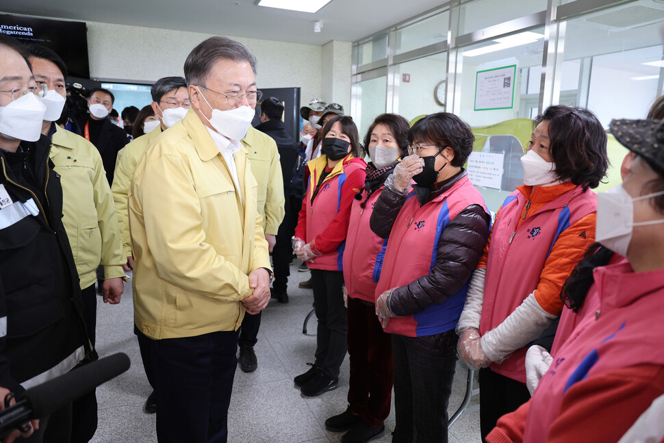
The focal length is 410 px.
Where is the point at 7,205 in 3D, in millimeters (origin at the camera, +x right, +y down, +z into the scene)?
(-899, -45, 1135)

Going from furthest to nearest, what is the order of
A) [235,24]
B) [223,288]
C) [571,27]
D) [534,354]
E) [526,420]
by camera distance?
[235,24]
[571,27]
[223,288]
[534,354]
[526,420]

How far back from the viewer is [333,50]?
21.5 feet

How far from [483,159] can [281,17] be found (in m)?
3.29

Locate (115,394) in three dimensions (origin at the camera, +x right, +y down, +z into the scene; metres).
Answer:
(-1.29, 1.03, 2.44)

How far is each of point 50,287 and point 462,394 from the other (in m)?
2.30

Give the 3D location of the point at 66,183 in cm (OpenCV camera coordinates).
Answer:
(-124, -18, 192)

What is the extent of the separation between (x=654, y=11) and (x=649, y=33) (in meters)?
0.13

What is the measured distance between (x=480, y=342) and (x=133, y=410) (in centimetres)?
195

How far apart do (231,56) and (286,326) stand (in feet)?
8.04

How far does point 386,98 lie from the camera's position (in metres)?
5.72

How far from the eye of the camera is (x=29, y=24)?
5383 mm

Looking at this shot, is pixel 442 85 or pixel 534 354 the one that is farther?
pixel 442 85

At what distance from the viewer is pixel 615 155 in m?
2.51

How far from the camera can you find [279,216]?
3158 mm

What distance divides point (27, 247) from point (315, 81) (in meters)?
6.47

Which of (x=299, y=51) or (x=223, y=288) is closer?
(x=223, y=288)

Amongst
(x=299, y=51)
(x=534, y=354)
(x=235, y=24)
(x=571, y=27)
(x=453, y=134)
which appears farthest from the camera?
(x=299, y=51)

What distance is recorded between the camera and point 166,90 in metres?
2.61

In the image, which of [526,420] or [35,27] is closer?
[526,420]

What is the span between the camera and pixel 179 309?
1392mm

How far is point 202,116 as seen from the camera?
1.49 m

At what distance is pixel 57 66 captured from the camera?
199 cm
